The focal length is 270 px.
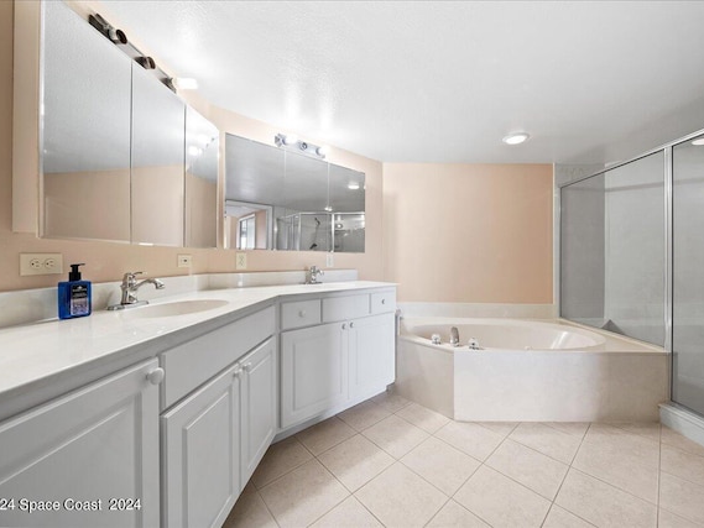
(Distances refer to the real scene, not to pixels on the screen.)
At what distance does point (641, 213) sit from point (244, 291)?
312 centimetres

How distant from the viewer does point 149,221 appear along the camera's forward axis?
1.30 m

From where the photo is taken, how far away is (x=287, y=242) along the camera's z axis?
2.04 meters

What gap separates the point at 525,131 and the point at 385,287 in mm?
1562

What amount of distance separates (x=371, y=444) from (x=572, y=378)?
4.53 feet

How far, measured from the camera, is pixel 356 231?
7.95ft

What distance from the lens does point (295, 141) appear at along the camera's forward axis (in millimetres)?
2042

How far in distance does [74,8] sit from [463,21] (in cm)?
150

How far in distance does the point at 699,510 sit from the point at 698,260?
1531 millimetres

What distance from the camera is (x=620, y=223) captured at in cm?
229

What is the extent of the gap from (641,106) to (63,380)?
2.84 m

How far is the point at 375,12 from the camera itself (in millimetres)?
1069

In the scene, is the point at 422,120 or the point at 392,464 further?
the point at 422,120

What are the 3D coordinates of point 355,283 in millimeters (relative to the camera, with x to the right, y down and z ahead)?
(40, 153, 2055)

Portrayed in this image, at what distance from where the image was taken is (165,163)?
4.54 ft

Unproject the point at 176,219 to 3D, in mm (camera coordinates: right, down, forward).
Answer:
(-912, -233, 1462)

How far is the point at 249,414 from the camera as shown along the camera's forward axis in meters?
1.15

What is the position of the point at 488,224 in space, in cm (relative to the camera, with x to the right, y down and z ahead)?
(137, -39, 260)

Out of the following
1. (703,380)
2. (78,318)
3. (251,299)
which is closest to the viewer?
(78,318)

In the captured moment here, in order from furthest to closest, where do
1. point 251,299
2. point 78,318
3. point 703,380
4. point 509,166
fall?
point 509,166
point 703,380
point 251,299
point 78,318

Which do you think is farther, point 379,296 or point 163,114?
point 379,296

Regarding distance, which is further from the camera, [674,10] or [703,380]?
[703,380]

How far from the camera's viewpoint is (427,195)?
2.65 m
